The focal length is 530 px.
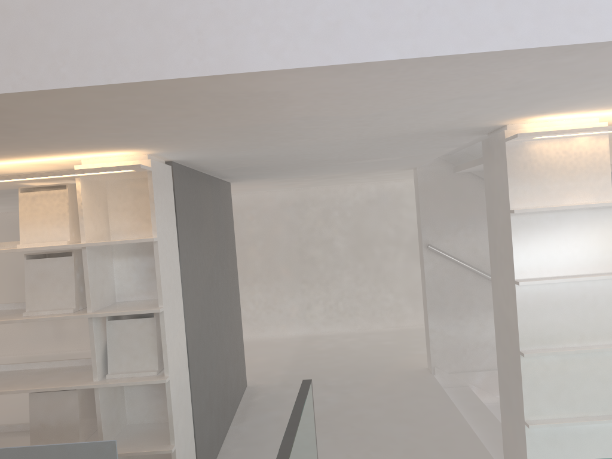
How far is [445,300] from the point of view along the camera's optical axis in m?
4.66

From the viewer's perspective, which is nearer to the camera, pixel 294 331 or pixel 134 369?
pixel 134 369

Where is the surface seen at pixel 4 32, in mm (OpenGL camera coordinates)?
(-722, 471, -1269)

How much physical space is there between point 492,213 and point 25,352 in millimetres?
6289

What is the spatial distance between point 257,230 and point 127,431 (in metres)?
4.06

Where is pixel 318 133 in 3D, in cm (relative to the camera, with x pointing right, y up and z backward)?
(6, 41, -228)

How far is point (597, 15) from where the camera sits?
1235 mm

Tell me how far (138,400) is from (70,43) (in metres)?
2.08

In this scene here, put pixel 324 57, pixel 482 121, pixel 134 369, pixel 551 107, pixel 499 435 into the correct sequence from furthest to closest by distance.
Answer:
pixel 499 435
pixel 134 369
pixel 482 121
pixel 551 107
pixel 324 57

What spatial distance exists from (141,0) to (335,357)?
184 inches

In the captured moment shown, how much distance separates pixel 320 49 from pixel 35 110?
0.82m

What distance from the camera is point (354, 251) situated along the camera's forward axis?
661 cm

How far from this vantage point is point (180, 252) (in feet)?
9.36

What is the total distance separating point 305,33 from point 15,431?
271 centimetres

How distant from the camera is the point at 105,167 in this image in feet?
8.14

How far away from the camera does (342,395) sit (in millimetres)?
4311

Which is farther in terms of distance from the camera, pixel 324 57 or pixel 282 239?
pixel 282 239

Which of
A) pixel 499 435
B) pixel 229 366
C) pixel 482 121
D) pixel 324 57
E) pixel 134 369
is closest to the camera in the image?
pixel 324 57

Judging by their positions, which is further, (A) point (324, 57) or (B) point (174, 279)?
(B) point (174, 279)

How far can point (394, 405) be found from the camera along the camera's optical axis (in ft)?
13.1

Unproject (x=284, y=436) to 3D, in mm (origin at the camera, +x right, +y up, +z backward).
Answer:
(-42, -411, -1052)

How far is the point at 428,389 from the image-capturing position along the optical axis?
4294 millimetres

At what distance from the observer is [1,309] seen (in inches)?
112
